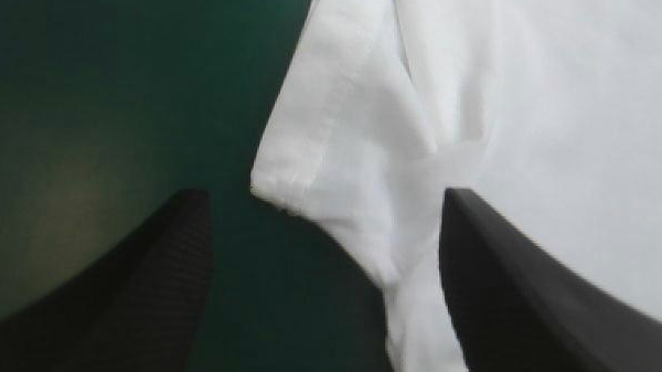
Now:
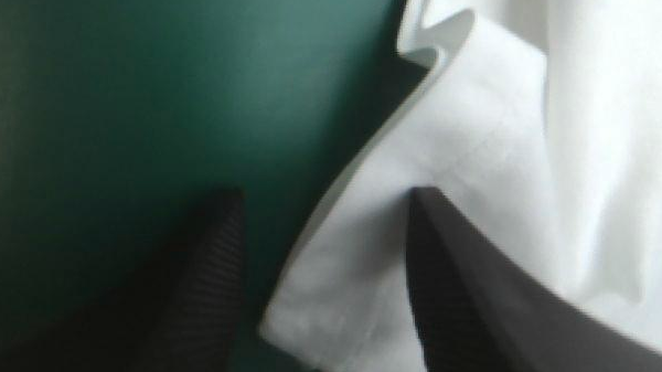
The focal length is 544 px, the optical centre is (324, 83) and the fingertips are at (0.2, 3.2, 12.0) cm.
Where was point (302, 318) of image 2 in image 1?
[271, 176]
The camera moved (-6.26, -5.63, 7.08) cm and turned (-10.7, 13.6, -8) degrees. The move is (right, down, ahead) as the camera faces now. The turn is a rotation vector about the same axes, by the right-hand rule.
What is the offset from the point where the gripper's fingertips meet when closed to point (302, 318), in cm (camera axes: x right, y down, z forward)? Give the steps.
In image 1: (271, 176)
Lens distortion: small
Corrected for the turn = (271, 176) rotated by (10.7, -13.6, 8) degrees = (131, 58)
Shift in y = 58 - 318 = -260 px
Pixels from centre = 58 - 83 = -25 px
Depth = (focal length · move down - pixels from centre · move ahead) / shift = (544 · (-5.63) - (-25) · 7.08) / (-260) = (-3062.72 - (-177)) / (-260) = -2885.72 / (-260) = 11.1 cm
Right of the camera = (x - centre x) · depth / focal length = (302 - 324) · 11.1 / 544 = -0.4 cm
Down from the camera = (y - centre y) · depth / focal length = (318 - 83) · 11.1 / 544 = 4.8 cm
From the fingertips = (right, down, depth) - fingertips = (-0.4, 4.8, 11.1) - (0.2, 3.2, 12.0) = (-0.6, 1.6, -0.9) cm
If I closed now, would that point be between the fingertips? maybe
